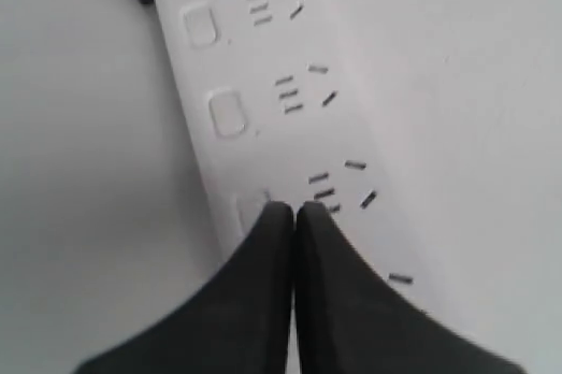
Q1. Looking down from my wrist, is the switch at (200,26) off to my left? Write 1 for yes and 0 for no.
A1. 1

Q2. What is the projected distance from the fingertips to the switch at (200,26) along the approach direction?
A2. Approximately 11.5 cm.

Q3. How distant is the power strip at (277,123) from the gripper fingertips?
A3. Close to 8.5 cm.

